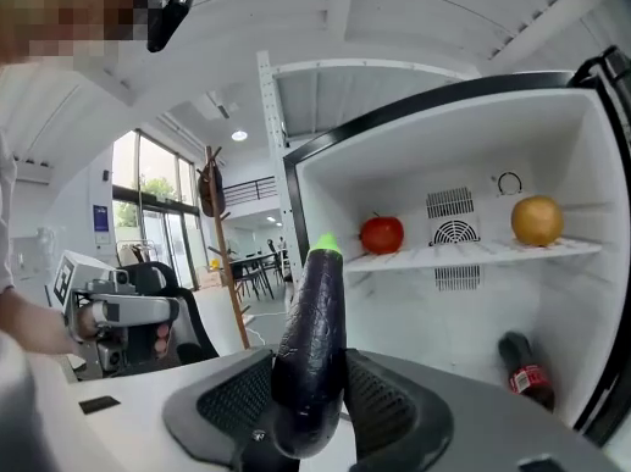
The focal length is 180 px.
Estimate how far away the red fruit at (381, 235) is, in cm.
33.5
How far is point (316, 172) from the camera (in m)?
0.243
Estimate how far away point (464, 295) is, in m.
0.296
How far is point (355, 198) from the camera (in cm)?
35.2
